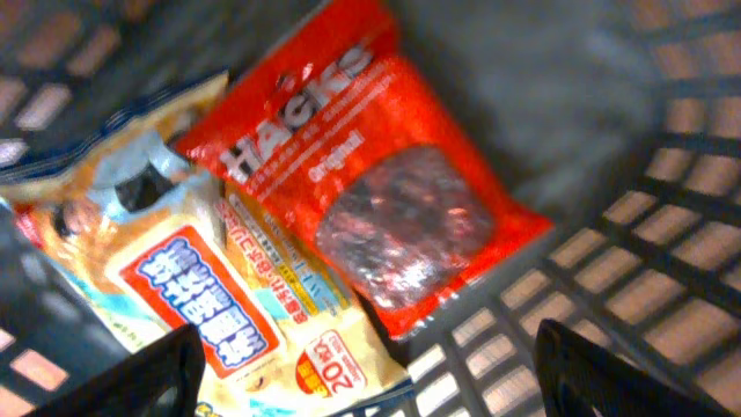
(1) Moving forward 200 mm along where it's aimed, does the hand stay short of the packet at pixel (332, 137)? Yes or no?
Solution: No.
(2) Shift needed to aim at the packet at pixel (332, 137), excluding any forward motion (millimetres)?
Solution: Approximately 17 mm to the left and 25 mm up.
